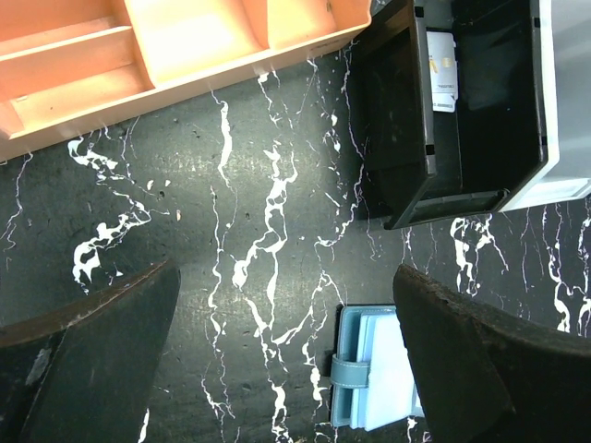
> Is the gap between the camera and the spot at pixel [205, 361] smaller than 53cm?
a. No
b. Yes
b
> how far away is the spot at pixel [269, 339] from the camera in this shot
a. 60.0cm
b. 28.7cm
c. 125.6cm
b
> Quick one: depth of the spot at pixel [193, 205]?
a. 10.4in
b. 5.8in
a
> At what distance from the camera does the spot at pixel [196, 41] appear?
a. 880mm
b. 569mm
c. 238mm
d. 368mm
c
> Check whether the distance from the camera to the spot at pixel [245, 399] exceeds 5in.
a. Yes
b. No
a
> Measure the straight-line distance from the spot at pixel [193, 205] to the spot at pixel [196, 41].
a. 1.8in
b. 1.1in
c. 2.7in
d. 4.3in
d
